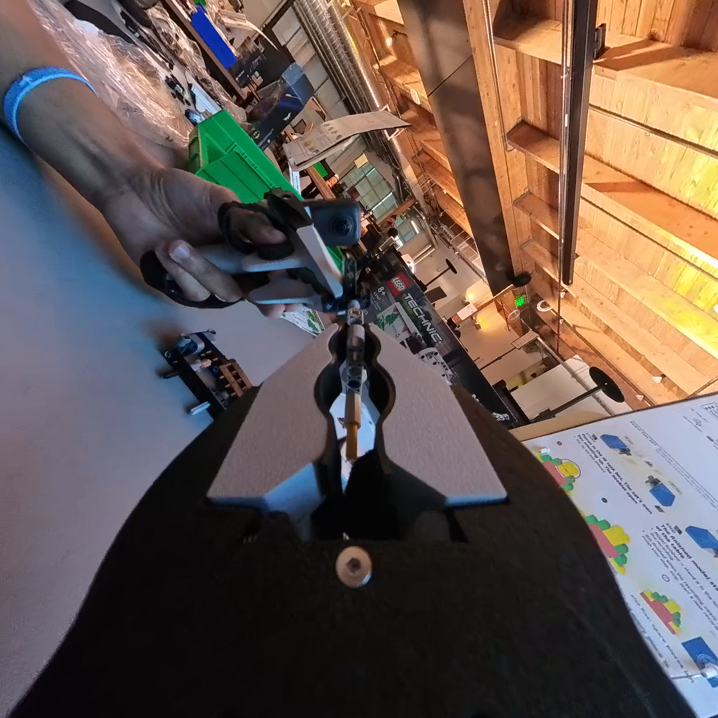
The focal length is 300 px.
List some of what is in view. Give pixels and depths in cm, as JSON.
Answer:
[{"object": "printed instruction sheet", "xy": [641, 505], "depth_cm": 39.0}, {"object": "green bin", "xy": [233, 163], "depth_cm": 40.0}, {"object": "tan axle", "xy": [351, 431], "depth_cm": 12.4}, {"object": "black beam assembly", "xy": [348, 285], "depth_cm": 18.9}, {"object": "partly built black assembly", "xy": [206, 373], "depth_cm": 25.7}]

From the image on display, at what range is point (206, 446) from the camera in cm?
7.5

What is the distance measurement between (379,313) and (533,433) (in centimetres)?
34.2

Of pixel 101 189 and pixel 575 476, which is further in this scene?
pixel 575 476

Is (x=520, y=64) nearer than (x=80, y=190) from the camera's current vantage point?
No

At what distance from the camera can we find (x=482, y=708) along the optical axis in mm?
37

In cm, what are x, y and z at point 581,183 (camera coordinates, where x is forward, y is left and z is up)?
(356.2, -262.9, 208.1)

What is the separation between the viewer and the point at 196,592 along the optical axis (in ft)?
0.15

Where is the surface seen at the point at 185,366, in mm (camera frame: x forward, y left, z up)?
(233, 134, -6)

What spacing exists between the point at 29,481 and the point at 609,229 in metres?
5.58

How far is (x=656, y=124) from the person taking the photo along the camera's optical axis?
8.826ft

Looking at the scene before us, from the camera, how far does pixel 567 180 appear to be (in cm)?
346.1

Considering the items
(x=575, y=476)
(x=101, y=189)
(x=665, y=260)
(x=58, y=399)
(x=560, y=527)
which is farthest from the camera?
(x=665, y=260)

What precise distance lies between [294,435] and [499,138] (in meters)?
5.66

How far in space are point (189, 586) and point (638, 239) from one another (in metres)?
5.29

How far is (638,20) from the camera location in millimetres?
2339

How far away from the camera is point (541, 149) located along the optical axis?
3.93 meters

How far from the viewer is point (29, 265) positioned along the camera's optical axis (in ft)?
0.62
